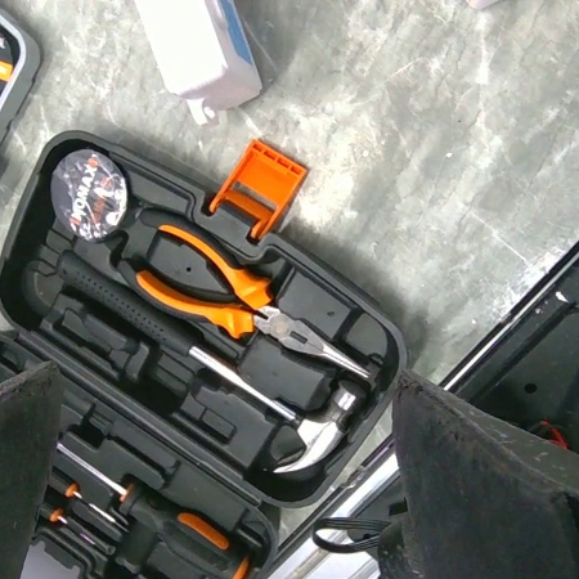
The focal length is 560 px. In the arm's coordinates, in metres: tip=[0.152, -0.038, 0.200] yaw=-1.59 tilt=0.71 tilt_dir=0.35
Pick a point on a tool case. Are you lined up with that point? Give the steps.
Tool case: pixel (161, 425)
Spot straight below the gripper: (329, 278)
Offset right in the picture ≈ -0.104 m
Offset up in the picture ≈ -0.104 m
Picture right, in the arm's axes = (cos(yaw), sin(yaw)) = (cos(-1.59), sin(-1.59)) = (-0.019, -1.000)
Picture up, in the arm's axes = (-sin(yaw), cos(yaw)) = (1.000, -0.019)
Move = offset right * picture right + offset up * picture up = -0.104 * (-0.019, -1.000) + (-0.104) * (1.000, -0.019) = (-0.102, 0.106) m
Goal = tip + move = (0.152, -0.038) + (-0.102, 0.106) = (0.050, 0.068) m
Length of the move = sqrt((-0.102)^2 + 0.106^2) = 0.147 m
Lined up (within 0.02 m)? 0.147 >= 0.02, so no
